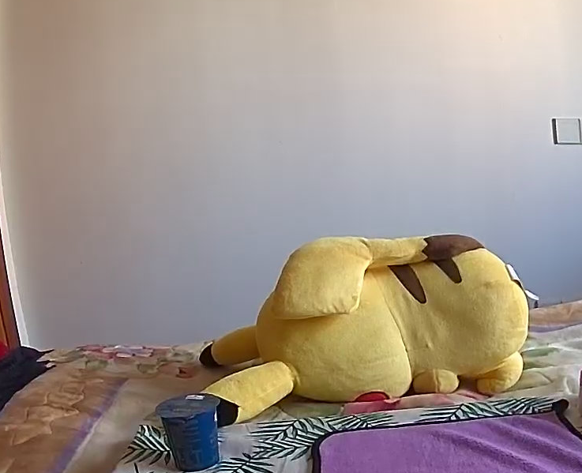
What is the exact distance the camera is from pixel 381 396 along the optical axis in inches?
28.90

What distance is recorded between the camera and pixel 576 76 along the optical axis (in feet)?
5.456

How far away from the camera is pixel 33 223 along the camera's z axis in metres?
1.864

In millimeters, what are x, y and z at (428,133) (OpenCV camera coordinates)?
(402, -319, 1728)

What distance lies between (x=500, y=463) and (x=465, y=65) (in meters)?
1.458

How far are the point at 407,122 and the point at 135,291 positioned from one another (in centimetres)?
99.7

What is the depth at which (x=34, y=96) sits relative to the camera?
1.822m

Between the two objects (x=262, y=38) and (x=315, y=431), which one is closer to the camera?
(x=315, y=431)

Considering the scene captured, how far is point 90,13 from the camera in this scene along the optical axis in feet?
5.844

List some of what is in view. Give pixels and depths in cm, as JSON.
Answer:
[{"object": "blue cup", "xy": [189, 433], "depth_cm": 55.1}, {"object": "yellow plush toy", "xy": [391, 331], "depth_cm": 75.4}]

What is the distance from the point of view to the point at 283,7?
173.4 cm

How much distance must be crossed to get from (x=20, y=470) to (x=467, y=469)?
19.09 inches

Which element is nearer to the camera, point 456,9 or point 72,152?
point 456,9

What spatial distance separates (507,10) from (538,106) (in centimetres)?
32.7

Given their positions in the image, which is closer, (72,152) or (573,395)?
(573,395)

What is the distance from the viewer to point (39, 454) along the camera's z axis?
24.17 inches

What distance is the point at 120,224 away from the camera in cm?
184.0

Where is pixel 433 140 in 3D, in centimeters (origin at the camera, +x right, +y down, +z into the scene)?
(41.9, -29.8, 172.9)
